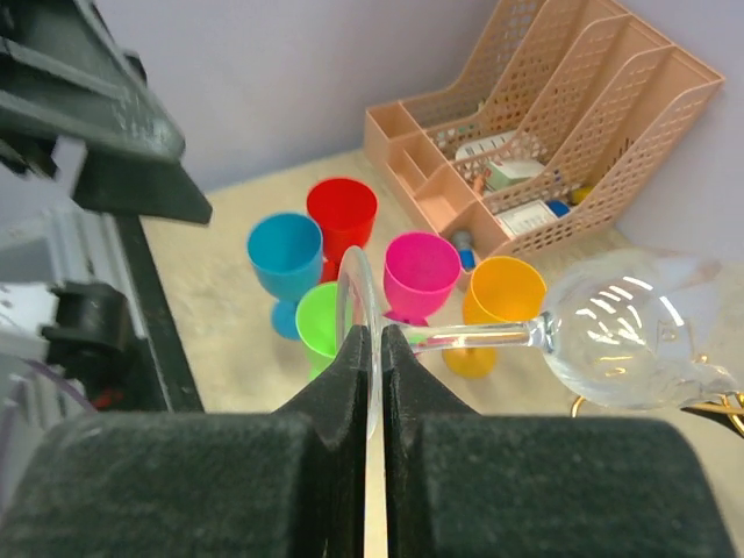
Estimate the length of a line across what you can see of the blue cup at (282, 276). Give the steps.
Real size ~ 6.7 cm
Edges: (258, 276), (320, 276)
Size in the image = 320 - 258 = 62 px
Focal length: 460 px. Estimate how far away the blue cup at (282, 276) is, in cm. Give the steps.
Depth = focal length * real size / size in the image = 460 * 6.7 / 62 = 49.7 cm
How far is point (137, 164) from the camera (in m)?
0.262
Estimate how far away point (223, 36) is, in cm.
60.2
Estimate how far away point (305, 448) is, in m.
0.037
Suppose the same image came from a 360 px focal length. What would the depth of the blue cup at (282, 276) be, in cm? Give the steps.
Depth = focal length * real size / size in the image = 360 * 6.7 / 62 = 38.9 cm
